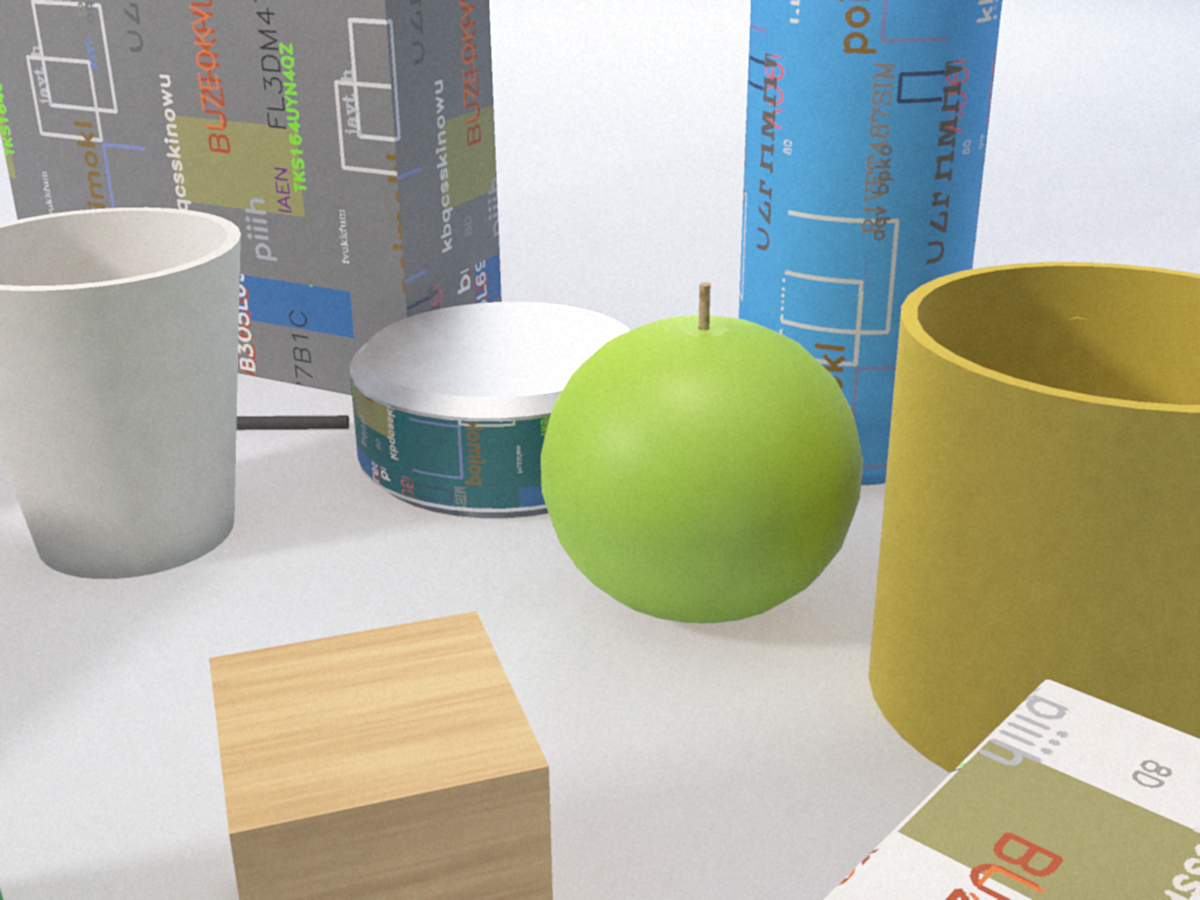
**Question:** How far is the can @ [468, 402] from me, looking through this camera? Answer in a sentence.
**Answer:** The camera's distance to the can @ [468, 402] comes out to 13.5 inches.

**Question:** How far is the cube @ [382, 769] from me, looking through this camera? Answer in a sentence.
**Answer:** The camera's distance to the cube @ [382, 769] comes out to 7.5 inches.

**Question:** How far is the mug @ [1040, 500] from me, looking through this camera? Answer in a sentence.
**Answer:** The camera's distance to the mug @ [1040, 500] comes out to 8.9 inches.

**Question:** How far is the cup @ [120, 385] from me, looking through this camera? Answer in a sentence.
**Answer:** The camera's distance to the cup @ [120, 385] comes out to 11.9 inches.

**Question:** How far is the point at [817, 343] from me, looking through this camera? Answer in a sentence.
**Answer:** The camera's distance to the point at [817, 343] comes out to 13.9 inches.

